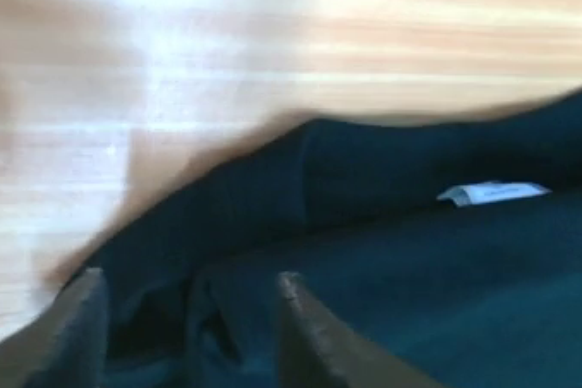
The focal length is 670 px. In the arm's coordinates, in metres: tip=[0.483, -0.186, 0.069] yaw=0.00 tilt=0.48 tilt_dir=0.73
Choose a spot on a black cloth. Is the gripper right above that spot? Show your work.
Black cloth: at (531, 303)
Where the gripper would land: (122, 173)
Gap right in the image ~ 0.133 m
Gap up in the image ~ -0.057 m
Image right, in the arm's axes = (cos(yaw), sin(yaw)) = (cos(0.00), sin(0.00)) = (1.000, 0.000)
Image up, in the arm's axes = (-sin(yaw), cos(yaw)) = (0.000, 1.000)
Move = gap right * image right + gap up * image up = 0.133 * (1.000, 0.000) + (-0.057) * (0.000, 1.000) = (0.133, -0.057) m
New position = tip + move = (0.483, -0.186) + (0.133, -0.057) = (0.616, -0.243) m
Distance to move = sqrt(0.133**2 + (-0.057)**2) = 0.145 m
Lined up (within 0.02 m)? 0.145 >= 0.02, so no
